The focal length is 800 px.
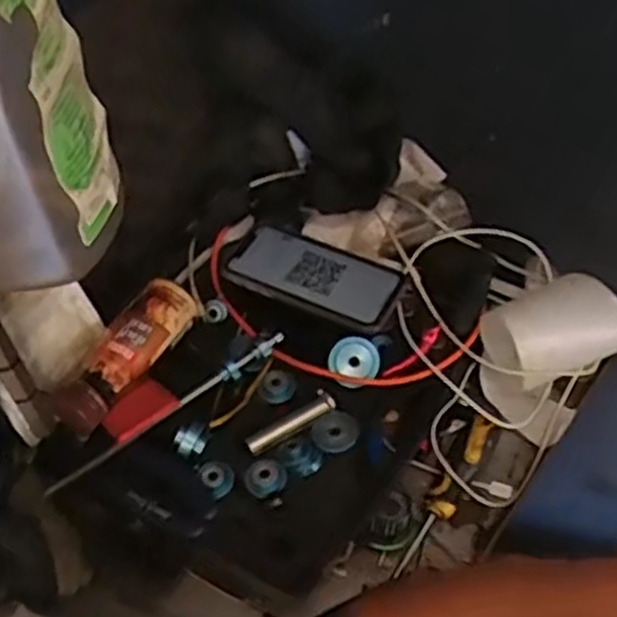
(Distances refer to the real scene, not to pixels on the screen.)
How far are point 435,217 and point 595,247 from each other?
0.139 m

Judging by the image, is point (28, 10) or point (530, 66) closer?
point (28, 10)

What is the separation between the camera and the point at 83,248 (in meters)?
0.240

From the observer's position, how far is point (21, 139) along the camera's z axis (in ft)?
0.693

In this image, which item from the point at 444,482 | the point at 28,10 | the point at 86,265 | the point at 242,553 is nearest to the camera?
the point at 28,10

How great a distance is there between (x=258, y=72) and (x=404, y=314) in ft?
0.778

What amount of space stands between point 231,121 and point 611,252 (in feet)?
1.116

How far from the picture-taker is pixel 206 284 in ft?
2.390

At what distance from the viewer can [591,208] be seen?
0.658m

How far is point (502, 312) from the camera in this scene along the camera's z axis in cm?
67.5

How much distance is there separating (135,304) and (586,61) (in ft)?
1.279

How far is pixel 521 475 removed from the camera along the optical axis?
0.685m

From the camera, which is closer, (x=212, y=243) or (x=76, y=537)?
(x=76, y=537)

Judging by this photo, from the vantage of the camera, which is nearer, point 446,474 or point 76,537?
point 76,537

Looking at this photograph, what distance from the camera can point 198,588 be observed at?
1.945 feet

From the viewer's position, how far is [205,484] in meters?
0.599

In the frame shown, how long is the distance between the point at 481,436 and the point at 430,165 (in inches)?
10.18

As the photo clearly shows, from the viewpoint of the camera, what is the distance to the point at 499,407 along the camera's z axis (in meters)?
0.726

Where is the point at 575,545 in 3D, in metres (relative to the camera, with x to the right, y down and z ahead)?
(0.346, 0.308, 1.024)

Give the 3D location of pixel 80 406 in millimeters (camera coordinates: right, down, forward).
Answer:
(-173, 74, 596)

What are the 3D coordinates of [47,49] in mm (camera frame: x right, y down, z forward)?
(-68, -67, 211)

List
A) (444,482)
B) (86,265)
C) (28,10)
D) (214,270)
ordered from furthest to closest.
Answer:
1. (214,270)
2. (444,482)
3. (86,265)
4. (28,10)

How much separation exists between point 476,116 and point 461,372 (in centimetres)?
23.9
